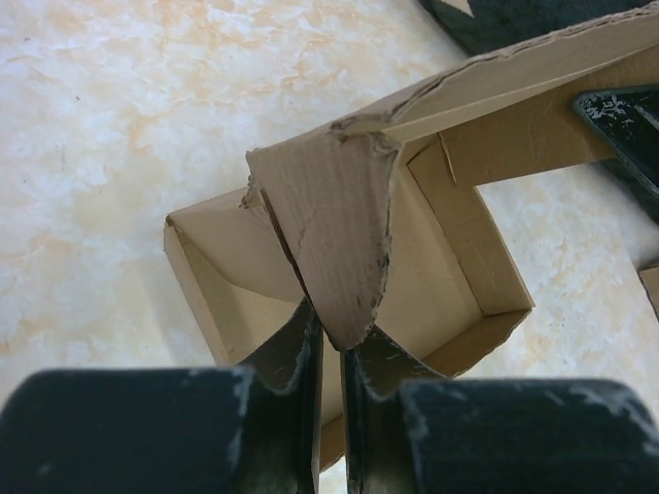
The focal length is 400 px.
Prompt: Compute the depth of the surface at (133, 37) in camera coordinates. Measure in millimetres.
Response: That's 343 millimetres.

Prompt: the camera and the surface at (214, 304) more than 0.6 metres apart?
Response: nope

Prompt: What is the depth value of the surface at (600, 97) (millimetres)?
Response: Roughly 239 millimetres.

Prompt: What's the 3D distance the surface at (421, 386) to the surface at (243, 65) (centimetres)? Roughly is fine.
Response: Just about 40 centimetres.

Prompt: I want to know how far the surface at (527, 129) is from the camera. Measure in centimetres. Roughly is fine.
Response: Somewhere near 28 centimetres.

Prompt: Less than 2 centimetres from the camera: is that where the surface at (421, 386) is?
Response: nope

